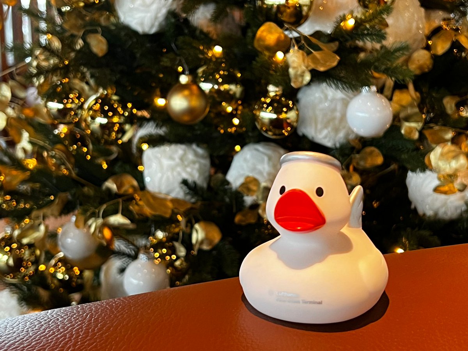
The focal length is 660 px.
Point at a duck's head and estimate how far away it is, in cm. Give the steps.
Position in the image: (308, 195)
Endpoints: (302, 234), (315, 152)
Apparent span = sqrt((315 - 302)^2 + (234 - 152)^2) = 83 px
Actual span: about 4.2 cm
Distance = focal length * actual span / apparent span = 660 * 4.2 / 83 = 33.4 cm
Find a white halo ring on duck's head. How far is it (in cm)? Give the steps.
Position in the image: (310, 158)
Endpoints: (282, 156), (340, 162)
Apparent span = sqrt((340 - 282)^2 + (162 - 156)^2) = 58 px
Actual span: about 3.0 cm
Distance = focal length * actual span / apparent span = 660 * 3.0 / 58 = 34.1 cm
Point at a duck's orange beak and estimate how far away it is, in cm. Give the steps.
Position in the image: (298, 212)
Endpoints: (277, 201), (323, 224)
Apparent span = sqrt((323 - 277)^2 + (224 - 201)^2) = 51 px
Actual span: about 2.6 cm
Distance = focal length * actual span / apparent span = 660 * 2.6 / 51 = 33.6 cm
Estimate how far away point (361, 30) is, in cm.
49.7
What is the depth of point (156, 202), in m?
0.503
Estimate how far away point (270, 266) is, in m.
0.343
